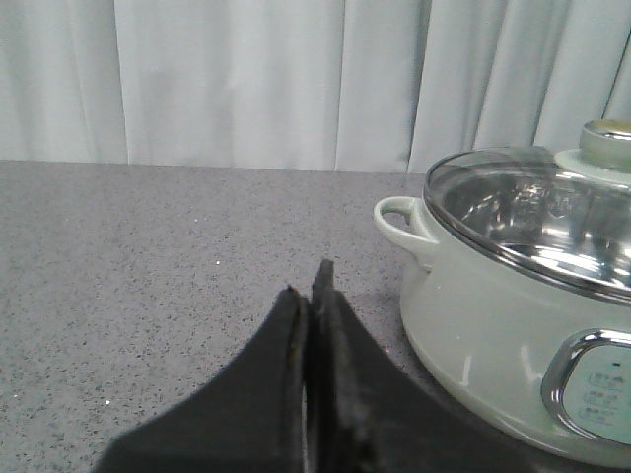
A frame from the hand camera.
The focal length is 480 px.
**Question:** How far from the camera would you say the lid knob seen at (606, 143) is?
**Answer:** 31.2 centimetres

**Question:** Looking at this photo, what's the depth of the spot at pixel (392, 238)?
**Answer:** 33.3 centimetres

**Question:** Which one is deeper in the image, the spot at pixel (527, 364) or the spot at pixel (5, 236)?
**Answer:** The spot at pixel (5, 236)

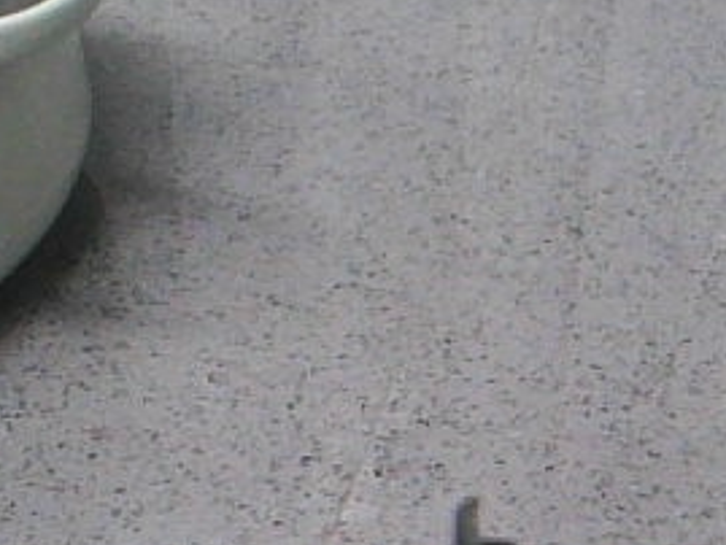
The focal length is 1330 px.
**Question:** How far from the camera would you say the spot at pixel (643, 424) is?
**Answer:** 40.8 centimetres

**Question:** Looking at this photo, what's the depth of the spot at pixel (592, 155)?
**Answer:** 51.4 centimetres

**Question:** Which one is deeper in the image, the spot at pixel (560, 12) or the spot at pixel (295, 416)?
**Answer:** The spot at pixel (560, 12)

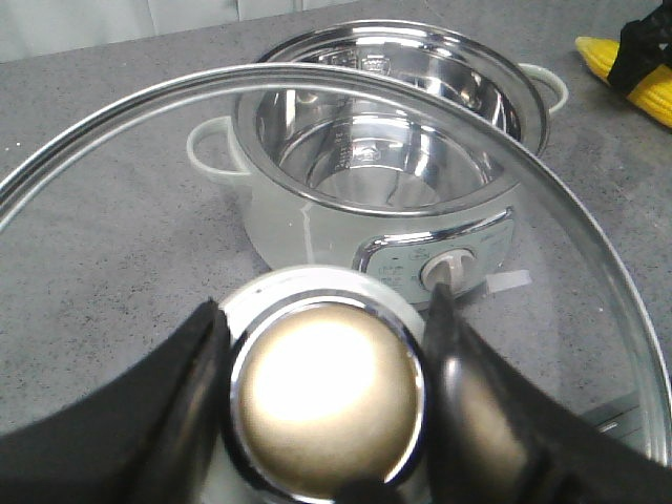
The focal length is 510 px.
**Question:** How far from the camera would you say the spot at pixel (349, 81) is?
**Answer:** 19.5 centimetres

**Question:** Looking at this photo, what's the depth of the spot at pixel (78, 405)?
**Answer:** 7.5 centimetres

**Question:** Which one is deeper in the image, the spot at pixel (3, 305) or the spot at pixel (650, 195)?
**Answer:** The spot at pixel (650, 195)

